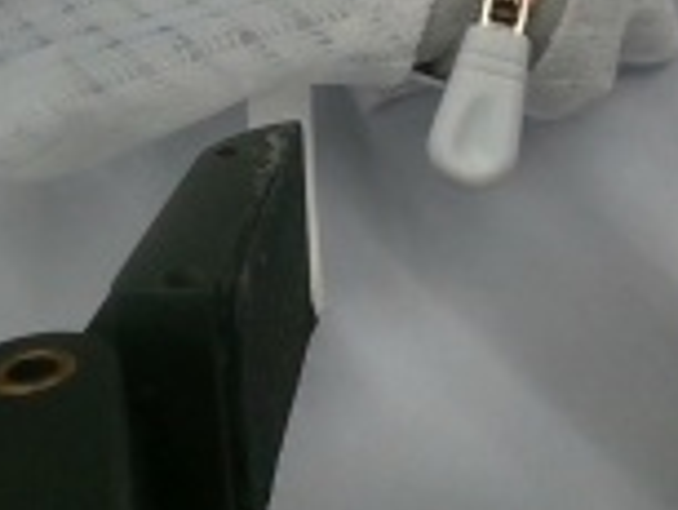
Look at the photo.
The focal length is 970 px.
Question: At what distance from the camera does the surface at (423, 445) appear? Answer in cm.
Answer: The camera is 13 cm from the surface at (423, 445).

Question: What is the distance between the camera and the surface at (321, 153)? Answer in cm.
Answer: Looks like 16 cm.

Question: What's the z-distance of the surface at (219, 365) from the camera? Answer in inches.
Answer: Depth: 3 in.

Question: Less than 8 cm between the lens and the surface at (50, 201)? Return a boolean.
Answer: False

